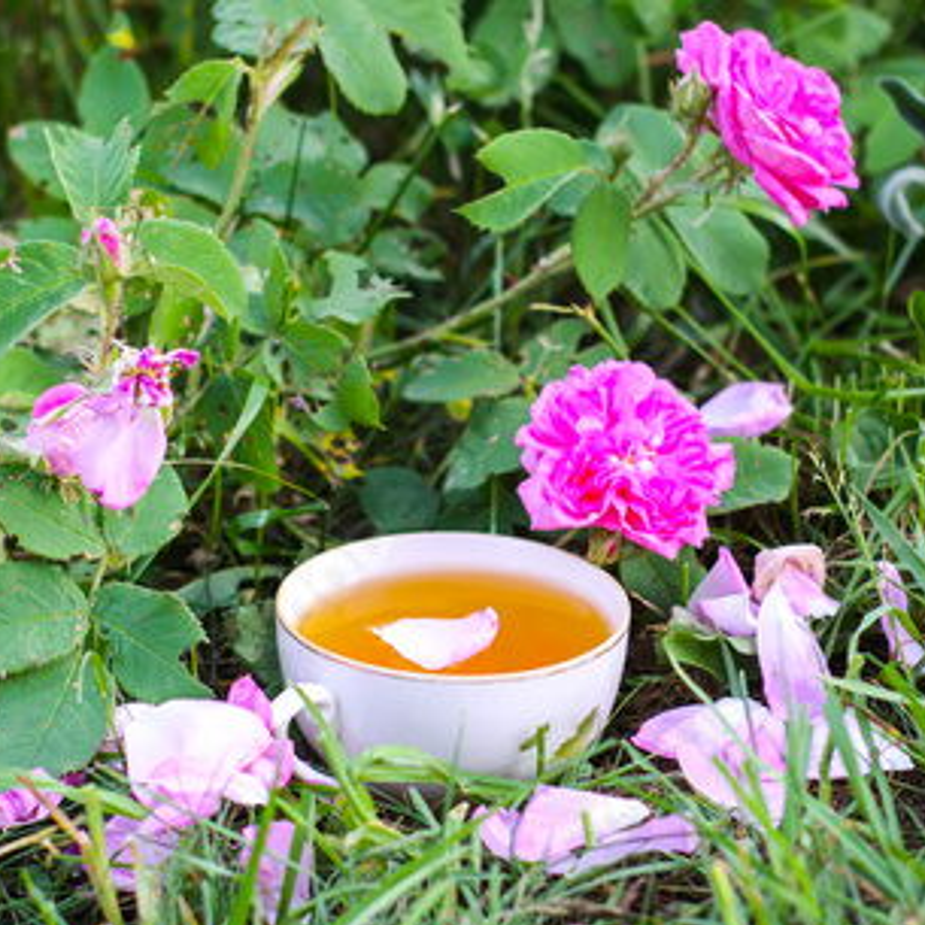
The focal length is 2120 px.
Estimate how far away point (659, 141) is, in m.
0.725
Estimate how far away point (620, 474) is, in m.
0.605
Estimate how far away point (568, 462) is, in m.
0.608
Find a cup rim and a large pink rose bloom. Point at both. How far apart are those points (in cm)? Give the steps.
Cup rim: pixel (465, 677), depth ≈ 56.0 cm
Large pink rose bloom: pixel (623, 459), depth ≈ 60.9 cm
Difference in the image plane ≈ 7.4 cm
Depth difference = 60.9 - 56.0 = 4.9 cm
Straight-line distance = sqrt(difference in the image plane^2 + depth difference^2) = sqrt(7.4^2 + 4.9^2) = 8.9 cm
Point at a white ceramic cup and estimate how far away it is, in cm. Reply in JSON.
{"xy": [453, 699], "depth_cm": 56.1}
